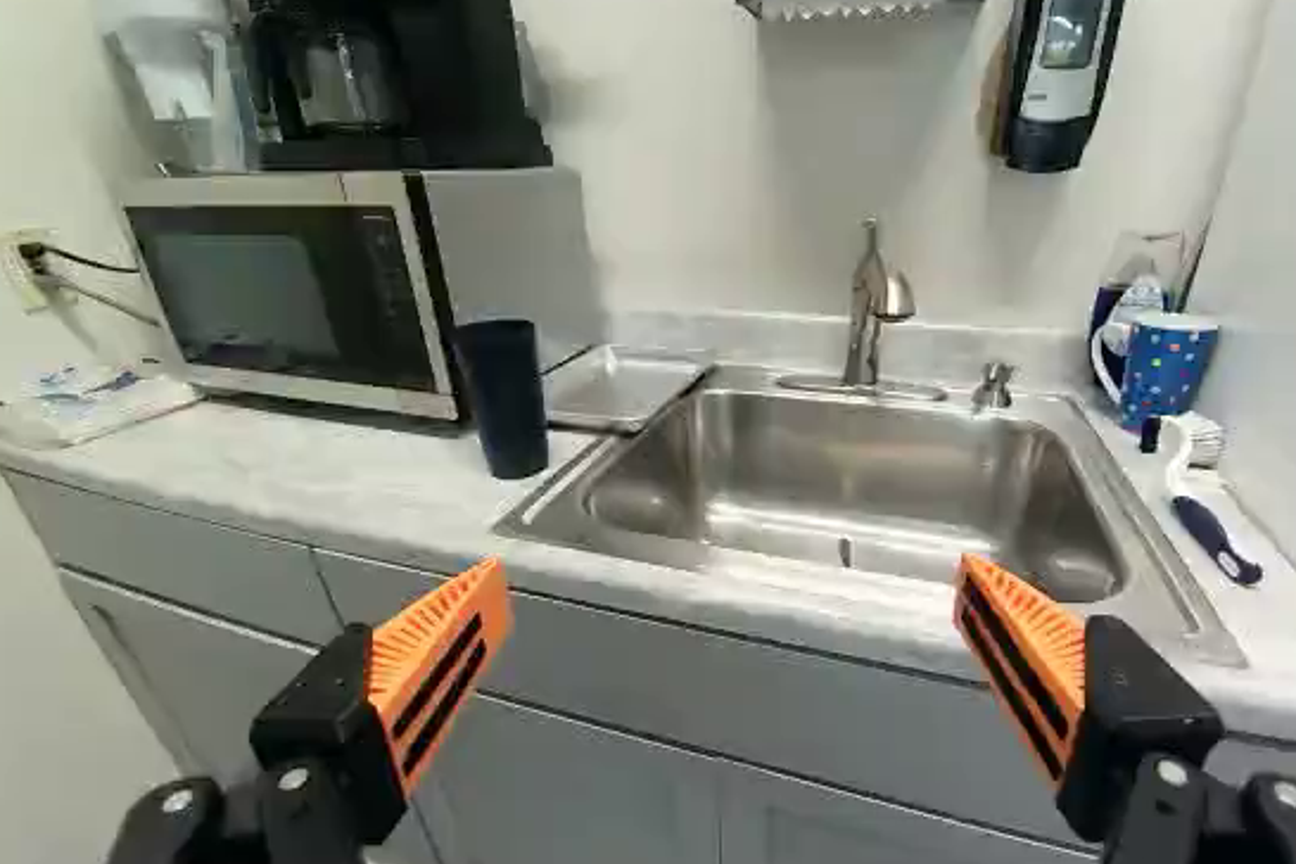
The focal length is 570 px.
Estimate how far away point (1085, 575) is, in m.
0.539
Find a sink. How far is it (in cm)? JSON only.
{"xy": [850, 473], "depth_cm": 87.1}
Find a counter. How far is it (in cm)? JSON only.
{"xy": [397, 497], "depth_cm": 61.9}
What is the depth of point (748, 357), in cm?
99.5
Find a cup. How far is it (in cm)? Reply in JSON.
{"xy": [506, 404], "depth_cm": 61.3}
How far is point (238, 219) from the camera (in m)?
0.682
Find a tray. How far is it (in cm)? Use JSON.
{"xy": [620, 390], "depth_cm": 86.4}
